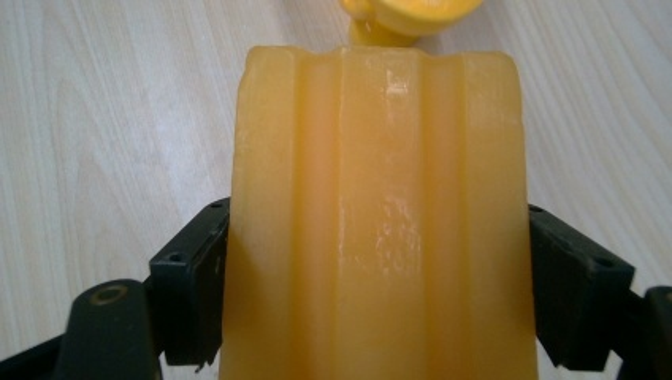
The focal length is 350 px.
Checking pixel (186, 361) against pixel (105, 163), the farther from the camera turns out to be pixel (105, 163).
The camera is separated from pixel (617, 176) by 17.4 centimeters.
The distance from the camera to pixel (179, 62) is 18.0 centimeters.
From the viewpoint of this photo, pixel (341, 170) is 7.6 centimeters away.
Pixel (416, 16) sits 12.2 centimeters from the camera.
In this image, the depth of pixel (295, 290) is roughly 7.5 centimeters.
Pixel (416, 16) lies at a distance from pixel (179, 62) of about 12.5 centimeters.
